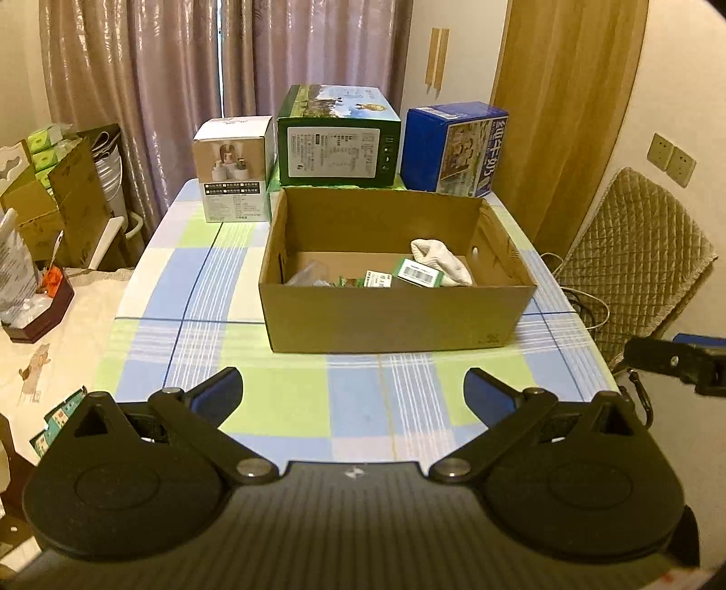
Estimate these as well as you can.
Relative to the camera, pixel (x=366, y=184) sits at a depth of 23 inches.
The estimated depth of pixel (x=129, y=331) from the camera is 17 inches.
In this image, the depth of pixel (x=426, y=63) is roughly 41 inches.
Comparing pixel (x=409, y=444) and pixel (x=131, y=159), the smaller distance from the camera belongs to pixel (x=409, y=444).
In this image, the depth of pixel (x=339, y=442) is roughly 14 inches.
